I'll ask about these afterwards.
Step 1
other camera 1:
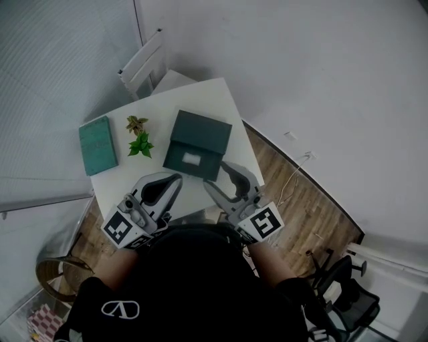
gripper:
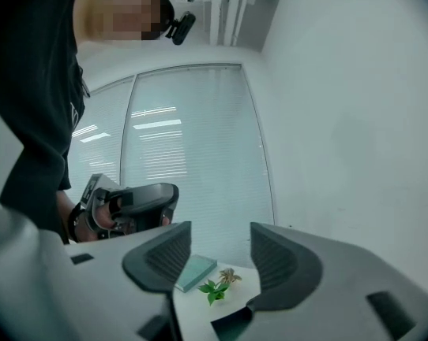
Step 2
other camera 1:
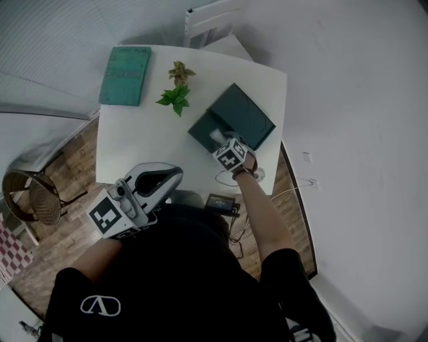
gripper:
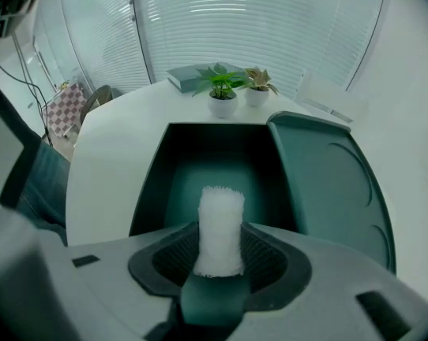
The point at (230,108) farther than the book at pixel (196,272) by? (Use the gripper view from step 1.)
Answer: about 39.7 cm
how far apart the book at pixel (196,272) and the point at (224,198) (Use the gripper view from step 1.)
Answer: about 46.2 cm
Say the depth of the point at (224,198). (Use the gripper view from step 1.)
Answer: about 77.5 cm
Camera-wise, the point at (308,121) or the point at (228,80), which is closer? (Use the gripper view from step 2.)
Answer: the point at (308,121)
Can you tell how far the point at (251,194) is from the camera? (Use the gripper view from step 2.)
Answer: about 14.8 cm
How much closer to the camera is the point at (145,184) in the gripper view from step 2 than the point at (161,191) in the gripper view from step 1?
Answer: 6.8 cm
